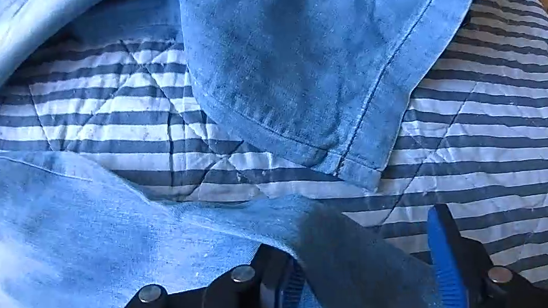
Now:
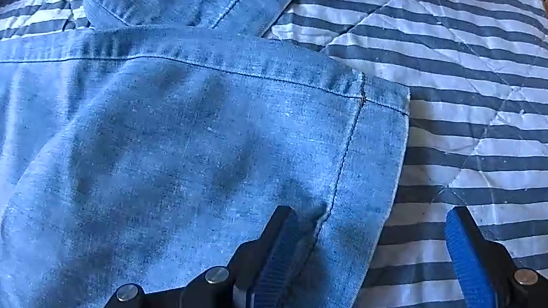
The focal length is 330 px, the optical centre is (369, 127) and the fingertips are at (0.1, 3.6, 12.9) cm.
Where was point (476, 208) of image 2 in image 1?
out of view
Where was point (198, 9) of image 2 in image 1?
[335, 110]
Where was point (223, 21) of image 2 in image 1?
[364, 123]
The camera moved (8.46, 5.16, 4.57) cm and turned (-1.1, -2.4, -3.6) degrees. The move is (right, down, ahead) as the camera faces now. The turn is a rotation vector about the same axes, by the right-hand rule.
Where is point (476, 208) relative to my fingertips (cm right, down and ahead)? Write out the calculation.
In image 1: out of view, so can't triangulate
Depth by eye ≈ 16.4 cm
Right of the camera ≈ 5.7 cm
Down from the camera ≈ 4.3 cm
From the fingertips = (right, down, depth) - fingertips = (5.7, 4.3, 16.4) - (0.1, 3.6, 12.9) = (5.6, 0.7, 3.5) cm
Would the fingertips close on that exact spot? no
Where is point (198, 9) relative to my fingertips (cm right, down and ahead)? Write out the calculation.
In image 1: (335, 110)
Lens distortion: too large to triangulate
Depth by eye ≈ 15.7 cm
Right of the camera ≈ -9.5 cm
Down from the camera ≈ -6.6 cm
From the fingertips = (right, down, depth) - fingertips = (-9.5, -6.6, 15.7) - (0.1, 3.6, 12.9) = (-9.6, -10.2, 2.8) cm
Would the fingertips close on that exact spot? no
